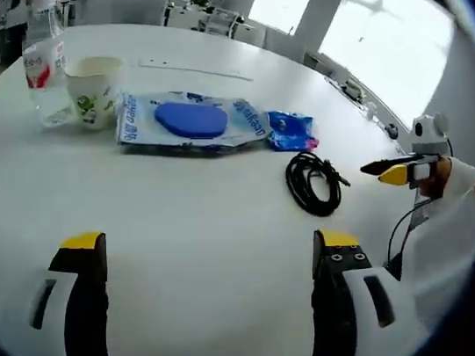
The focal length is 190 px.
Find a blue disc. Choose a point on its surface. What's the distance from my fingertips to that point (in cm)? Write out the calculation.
Where the fingertips would meet: at (206, 224), depth: about 12.4 cm
Blue disc: at (185, 119), depth: about 24.7 cm
Ahead = object depth - fingertip depth = 24.7 - 12.4 = 12.3 cm
Right of the fingertips: about -3.1 cm
Down from the fingertips: about -9.5 cm
Total distance = sqrt(ahead^2 + right^2 + down^2) = sqrt(12.3^2 + (-3.1)^2 + (-9.5)^2) = 15.8 cm
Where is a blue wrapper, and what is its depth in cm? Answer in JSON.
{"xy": [291, 134], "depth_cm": 31.8}
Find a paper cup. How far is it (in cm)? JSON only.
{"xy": [94, 77], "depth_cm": 15.1}
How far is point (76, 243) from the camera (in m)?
0.074
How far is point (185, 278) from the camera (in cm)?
12.7
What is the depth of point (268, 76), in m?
0.554
